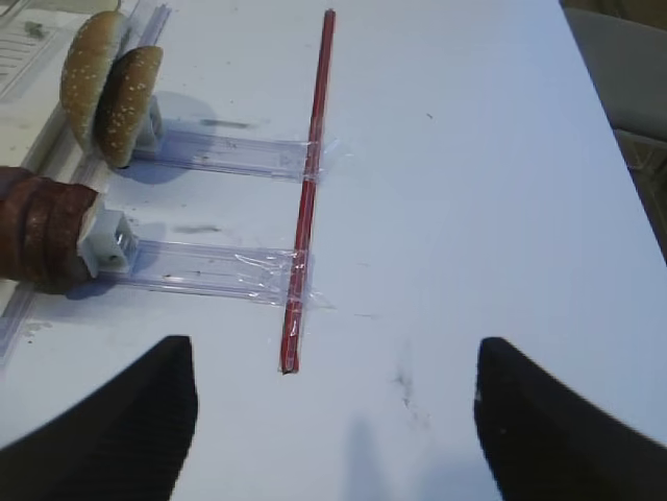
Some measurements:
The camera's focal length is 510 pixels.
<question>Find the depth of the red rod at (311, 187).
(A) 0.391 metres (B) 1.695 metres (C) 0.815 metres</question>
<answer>(A)</answer>
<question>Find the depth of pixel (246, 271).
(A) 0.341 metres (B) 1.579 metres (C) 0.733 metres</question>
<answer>(A)</answer>
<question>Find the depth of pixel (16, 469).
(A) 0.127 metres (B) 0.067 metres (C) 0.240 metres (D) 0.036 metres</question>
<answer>(B)</answer>
